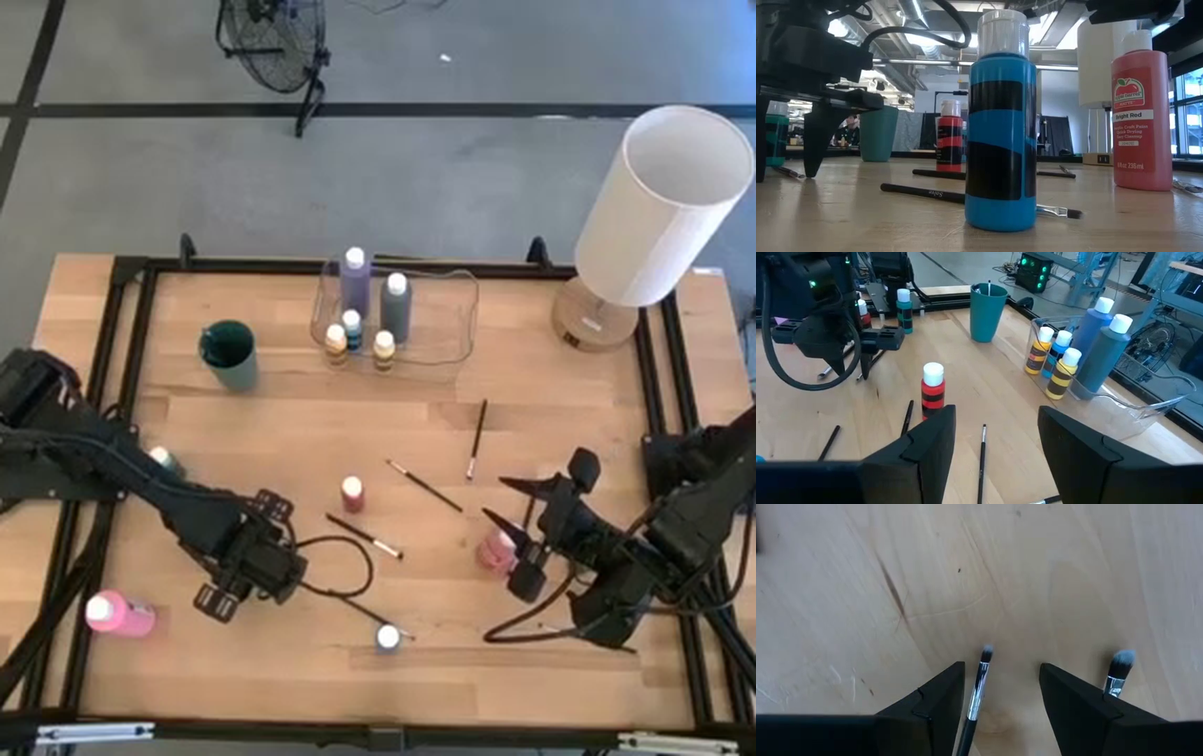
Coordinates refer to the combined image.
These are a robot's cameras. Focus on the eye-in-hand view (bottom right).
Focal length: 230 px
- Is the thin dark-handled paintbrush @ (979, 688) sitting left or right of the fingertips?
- Left
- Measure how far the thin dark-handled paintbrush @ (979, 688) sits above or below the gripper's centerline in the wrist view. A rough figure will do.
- Down: 8 millimetres
